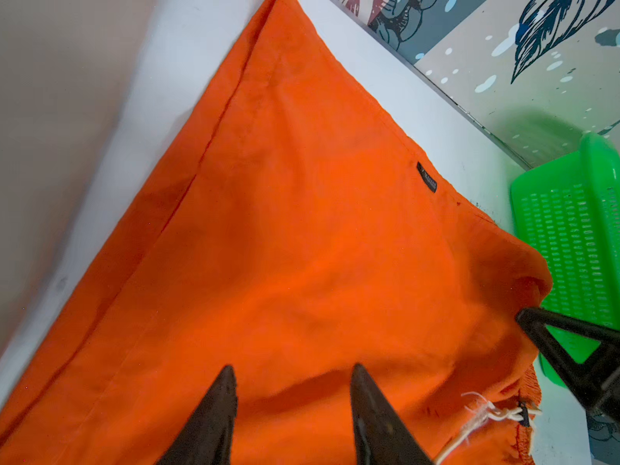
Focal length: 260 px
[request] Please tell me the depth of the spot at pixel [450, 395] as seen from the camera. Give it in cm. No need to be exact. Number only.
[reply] 25
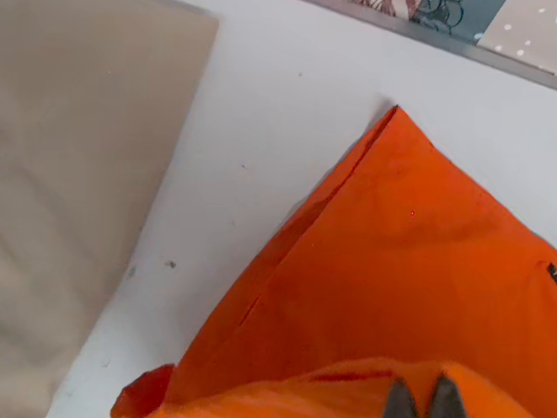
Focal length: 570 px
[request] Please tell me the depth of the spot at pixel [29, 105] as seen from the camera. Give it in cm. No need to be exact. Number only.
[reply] 42
